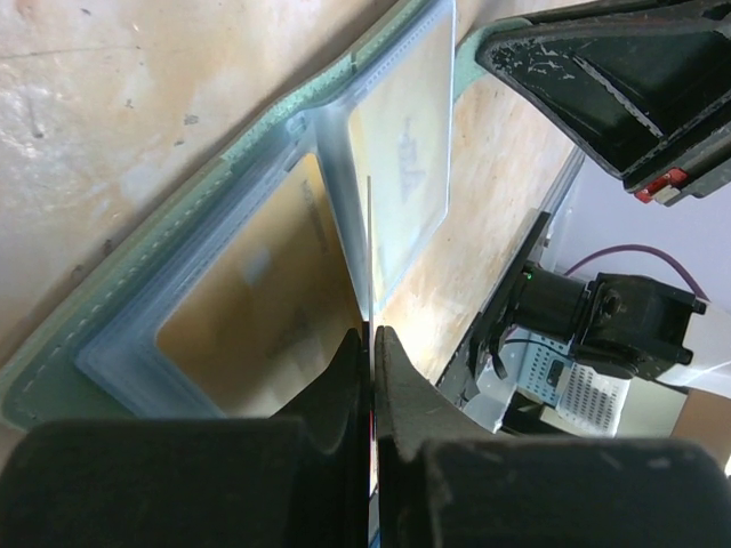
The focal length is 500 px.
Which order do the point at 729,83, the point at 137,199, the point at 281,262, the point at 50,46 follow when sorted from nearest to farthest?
1. the point at 50,46
2. the point at 137,199
3. the point at 281,262
4. the point at 729,83

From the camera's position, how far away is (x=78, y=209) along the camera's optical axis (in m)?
0.081

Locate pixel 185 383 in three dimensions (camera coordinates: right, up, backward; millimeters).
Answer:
(-35, -21, -97)

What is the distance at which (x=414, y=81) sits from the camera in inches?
5.68

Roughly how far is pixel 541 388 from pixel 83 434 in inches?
36.73

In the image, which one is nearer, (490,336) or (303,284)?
(303,284)

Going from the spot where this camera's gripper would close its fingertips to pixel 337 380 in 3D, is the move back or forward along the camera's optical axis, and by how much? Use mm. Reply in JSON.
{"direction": "back", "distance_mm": 50}

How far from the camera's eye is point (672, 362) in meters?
0.390

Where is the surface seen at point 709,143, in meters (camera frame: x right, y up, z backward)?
(0.128, 0.049, -0.180)

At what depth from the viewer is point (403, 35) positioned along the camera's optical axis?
0.134 meters

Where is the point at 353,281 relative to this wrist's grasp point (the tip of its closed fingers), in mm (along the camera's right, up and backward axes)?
(-6, 17, -5)

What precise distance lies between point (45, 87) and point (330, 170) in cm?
6.7

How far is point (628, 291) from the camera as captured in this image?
0.421m

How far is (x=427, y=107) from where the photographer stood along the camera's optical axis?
0.159 meters

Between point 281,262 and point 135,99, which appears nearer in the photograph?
point 135,99

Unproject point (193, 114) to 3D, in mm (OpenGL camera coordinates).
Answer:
(-33, 30, -94)

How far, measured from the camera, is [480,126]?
0.248 meters

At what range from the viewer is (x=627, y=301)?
0.417 metres

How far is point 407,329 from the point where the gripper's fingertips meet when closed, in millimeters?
114

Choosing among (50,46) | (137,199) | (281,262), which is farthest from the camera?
(281,262)

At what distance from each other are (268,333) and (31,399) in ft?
0.171

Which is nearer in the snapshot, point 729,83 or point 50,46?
point 50,46

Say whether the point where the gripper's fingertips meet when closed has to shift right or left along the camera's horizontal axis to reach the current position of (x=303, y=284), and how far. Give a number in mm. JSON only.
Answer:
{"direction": "left", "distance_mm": 18}

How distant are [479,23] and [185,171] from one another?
0.508 feet

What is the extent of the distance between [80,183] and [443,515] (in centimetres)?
7.7

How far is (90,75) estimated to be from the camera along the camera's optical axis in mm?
75

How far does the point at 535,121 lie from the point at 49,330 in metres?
0.344
